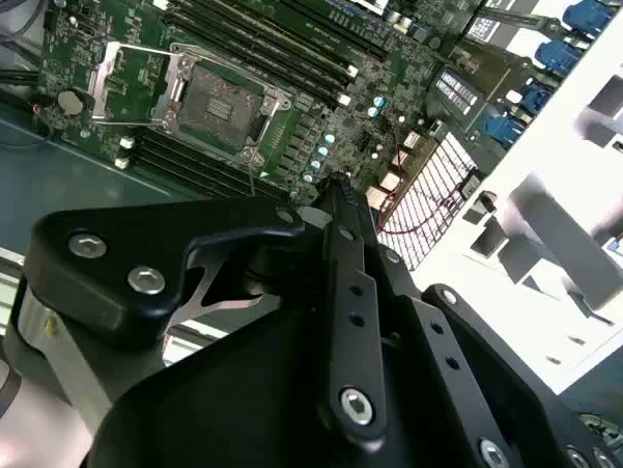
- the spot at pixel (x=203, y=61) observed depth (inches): 12.5
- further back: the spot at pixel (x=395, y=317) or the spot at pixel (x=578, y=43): spot at pixel (x=578, y=43)
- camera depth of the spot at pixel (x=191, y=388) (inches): 2.5
